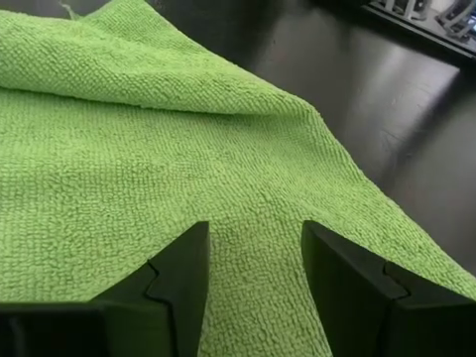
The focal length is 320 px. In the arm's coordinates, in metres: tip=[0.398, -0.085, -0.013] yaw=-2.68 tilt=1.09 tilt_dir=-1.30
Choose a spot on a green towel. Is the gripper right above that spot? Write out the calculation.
Green towel: at (98, 138)
Spot straight below the gripper: (237, 263)
Gap right in the image ≈ -0.065 m
Gap up in the image ≈ 0.056 m
Image right, in the arm's axes = (cos(yaw), sin(yaw)) = (cos(-2.68), sin(-2.68)) = (-0.895, -0.445)
Image up, in the arm's axes = (-sin(yaw), cos(yaw)) = (0.445, -0.895)
Move = gap right × image right + gap up × image up = -0.065 × (-0.895, -0.445) + 0.056 × (0.445, -0.895) = (0.083, -0.021) m
Target = tip + move = (0.398, -0.085) + (0.083, -0.021) = (0.481, -0.106) m
Distance to move = √(0.083² + (-0.021)²) = 0.086 m
Lined up (within 0.02 m)? 0.086 ≥ 0.02, so no
